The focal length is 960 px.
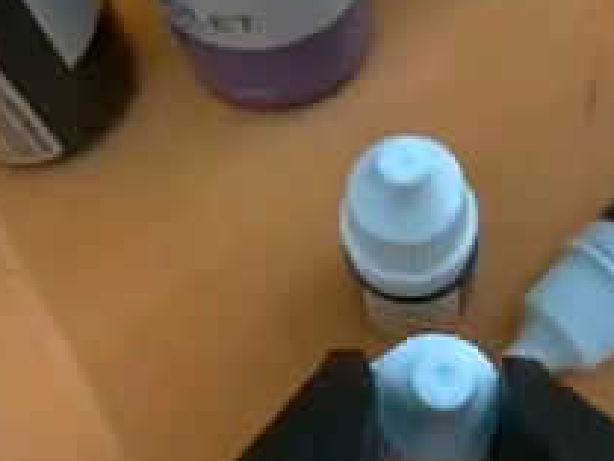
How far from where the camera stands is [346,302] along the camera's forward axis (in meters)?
0.152

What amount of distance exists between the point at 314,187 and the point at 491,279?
33mm

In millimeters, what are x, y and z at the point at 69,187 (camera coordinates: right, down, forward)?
(-40, -7, 165)

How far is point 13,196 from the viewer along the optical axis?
165mm

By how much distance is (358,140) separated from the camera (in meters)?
0.161

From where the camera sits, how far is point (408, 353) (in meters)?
0.098

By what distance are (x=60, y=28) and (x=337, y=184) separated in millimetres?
50

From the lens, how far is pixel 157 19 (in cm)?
17.4

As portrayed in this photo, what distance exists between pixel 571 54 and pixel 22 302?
0.101 metres

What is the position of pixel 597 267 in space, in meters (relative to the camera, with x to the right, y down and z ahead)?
(0.041, 0.005, 0.131)

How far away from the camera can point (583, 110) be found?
15.9cm

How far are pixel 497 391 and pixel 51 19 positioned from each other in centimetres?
8.2

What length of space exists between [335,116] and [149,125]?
0.032m

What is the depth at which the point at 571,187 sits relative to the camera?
154 mm

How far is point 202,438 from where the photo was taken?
148 mm

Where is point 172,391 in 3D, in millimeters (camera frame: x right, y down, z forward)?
(-21, 25, 151)

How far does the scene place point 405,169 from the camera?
10.8 cm

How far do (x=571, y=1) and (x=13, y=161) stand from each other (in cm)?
10.0
